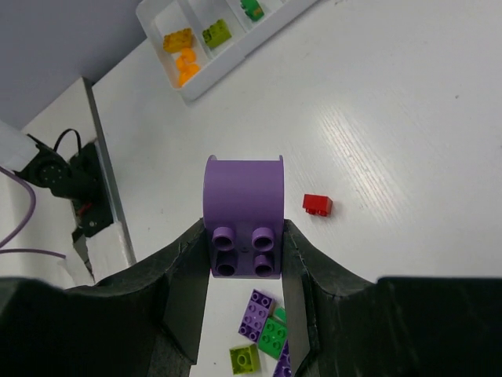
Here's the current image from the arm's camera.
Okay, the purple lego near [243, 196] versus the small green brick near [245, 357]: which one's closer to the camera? the purple lego
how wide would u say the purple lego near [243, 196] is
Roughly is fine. 3 centimetres
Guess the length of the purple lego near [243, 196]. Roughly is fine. 5 centimetres
